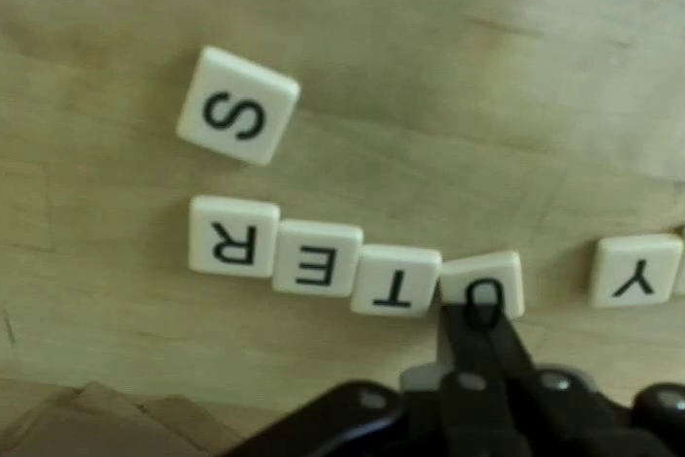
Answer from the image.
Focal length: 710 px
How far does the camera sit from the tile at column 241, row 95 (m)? Approximately 0.131 m.
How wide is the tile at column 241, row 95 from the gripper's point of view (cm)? 1.9 cm wide.
